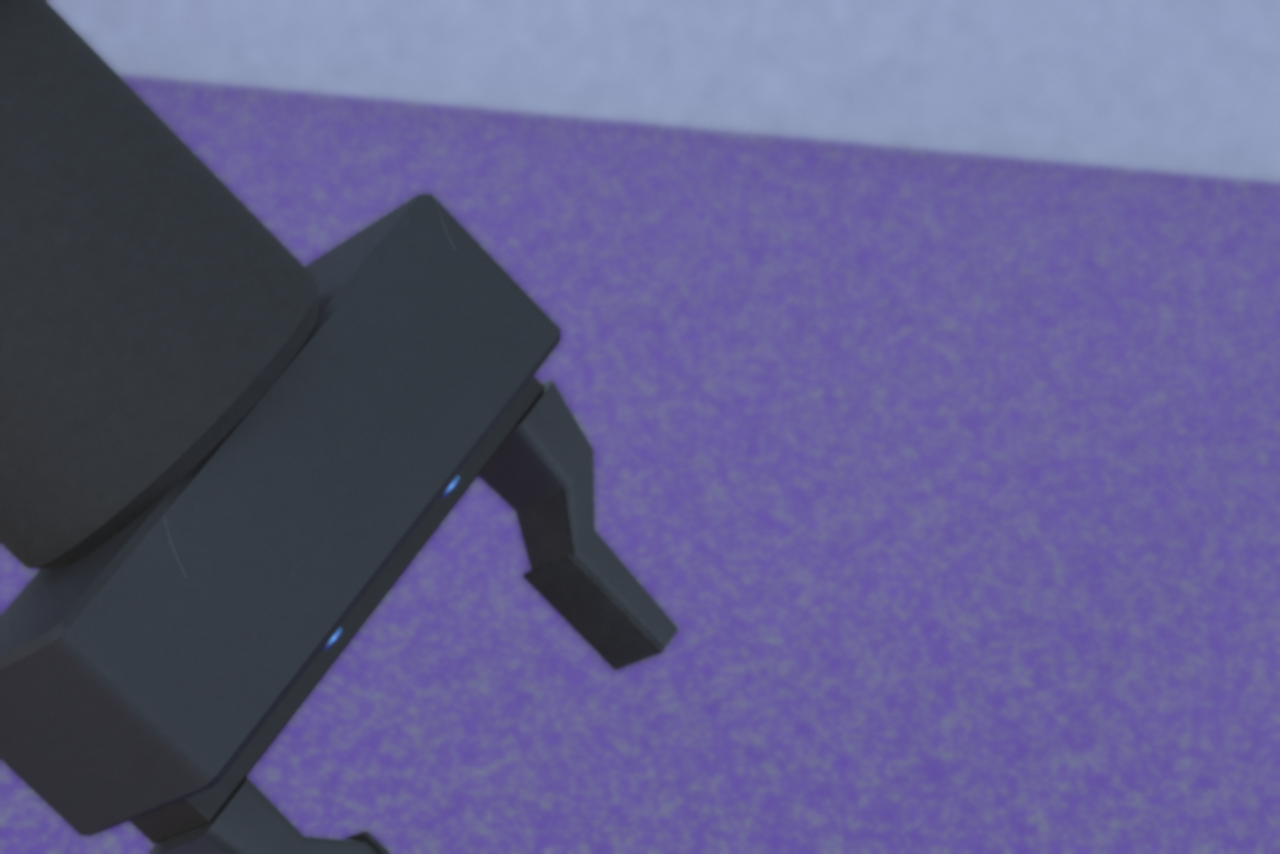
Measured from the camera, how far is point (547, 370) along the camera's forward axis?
8.749ft

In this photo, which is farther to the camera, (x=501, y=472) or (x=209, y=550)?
(x=501, y=472)

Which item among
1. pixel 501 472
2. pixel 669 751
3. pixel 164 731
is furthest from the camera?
pixel 669 751

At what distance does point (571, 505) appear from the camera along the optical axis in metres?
0.561

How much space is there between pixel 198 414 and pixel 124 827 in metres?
1.636

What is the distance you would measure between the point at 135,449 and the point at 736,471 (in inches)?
81.46

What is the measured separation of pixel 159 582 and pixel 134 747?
24 mm

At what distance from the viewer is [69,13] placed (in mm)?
3023

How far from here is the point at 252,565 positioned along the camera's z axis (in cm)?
50.7

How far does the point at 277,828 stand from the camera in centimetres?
51.3

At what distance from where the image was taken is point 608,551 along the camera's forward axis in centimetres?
56.3

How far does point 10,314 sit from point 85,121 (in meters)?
0.031

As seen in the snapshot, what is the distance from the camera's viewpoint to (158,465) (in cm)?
50.1

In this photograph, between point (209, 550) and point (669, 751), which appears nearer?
point (209, 550)

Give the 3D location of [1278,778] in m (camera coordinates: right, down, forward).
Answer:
(0.424, 0.233, 2.290)

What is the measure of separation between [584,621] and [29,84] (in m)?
0.134

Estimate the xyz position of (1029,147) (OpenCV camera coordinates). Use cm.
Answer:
(35.1, -25.2, 311.2)

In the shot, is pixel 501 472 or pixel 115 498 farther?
pixel 501 472

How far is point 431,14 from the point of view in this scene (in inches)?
119.39

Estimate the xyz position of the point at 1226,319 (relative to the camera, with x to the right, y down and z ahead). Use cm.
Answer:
(49.0, -9.0, 287.9)

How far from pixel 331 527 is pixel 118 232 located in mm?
55

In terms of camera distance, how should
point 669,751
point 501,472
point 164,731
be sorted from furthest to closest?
point 669,751
point 501,472
point 164,731

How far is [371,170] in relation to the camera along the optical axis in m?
2.941
